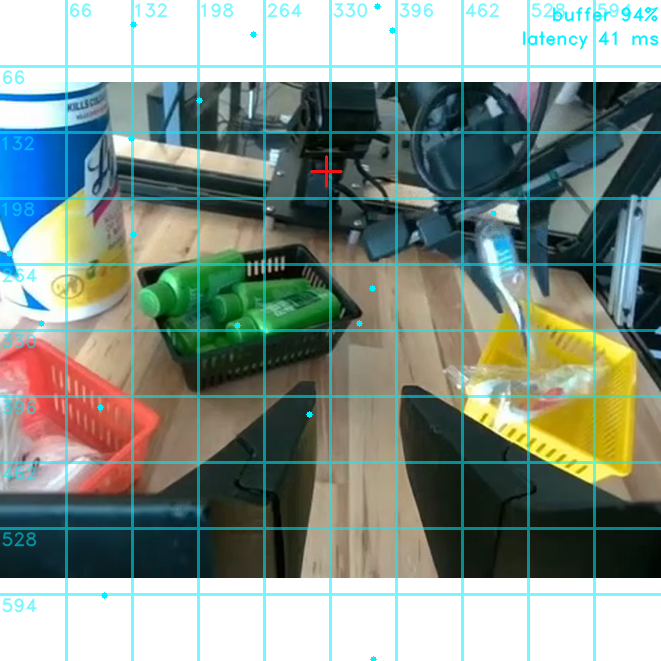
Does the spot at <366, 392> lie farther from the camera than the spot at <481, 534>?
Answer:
Yes.
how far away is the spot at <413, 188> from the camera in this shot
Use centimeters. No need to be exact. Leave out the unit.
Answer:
68
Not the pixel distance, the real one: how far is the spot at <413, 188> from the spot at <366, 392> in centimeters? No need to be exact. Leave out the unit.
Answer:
42
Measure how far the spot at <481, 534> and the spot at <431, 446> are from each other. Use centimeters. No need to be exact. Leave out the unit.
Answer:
2
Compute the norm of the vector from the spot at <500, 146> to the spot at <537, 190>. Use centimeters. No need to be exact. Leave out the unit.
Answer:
5
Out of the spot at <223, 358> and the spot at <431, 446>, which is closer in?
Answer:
spot at <431, 446>
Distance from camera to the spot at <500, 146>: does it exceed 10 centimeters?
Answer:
Yes.
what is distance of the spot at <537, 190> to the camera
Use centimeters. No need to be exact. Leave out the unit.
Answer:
31
